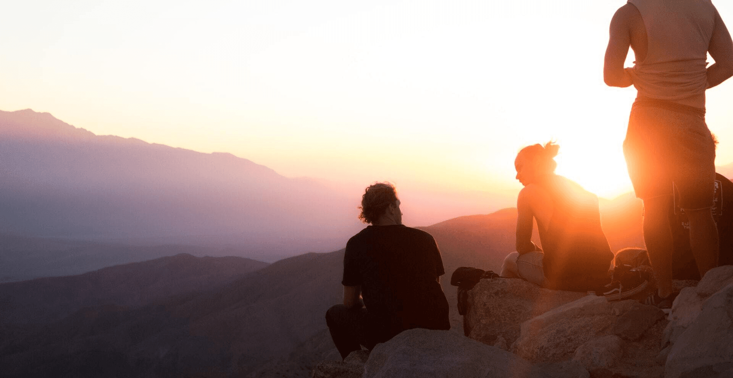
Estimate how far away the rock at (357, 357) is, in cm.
406.2
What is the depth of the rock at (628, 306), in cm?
374.4
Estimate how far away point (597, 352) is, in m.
3.283
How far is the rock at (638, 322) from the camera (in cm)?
354.9
